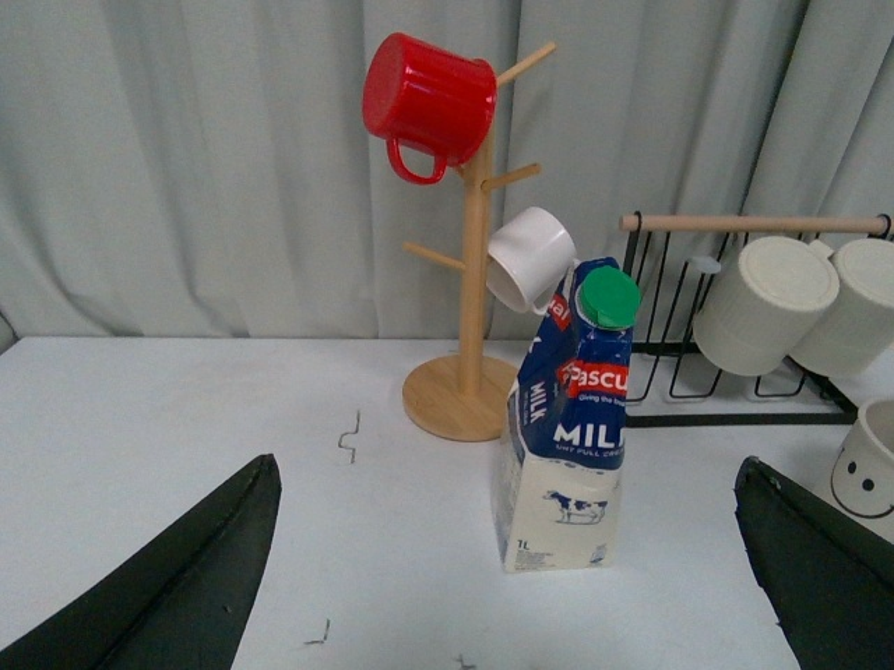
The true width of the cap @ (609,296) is 0.03 meters.
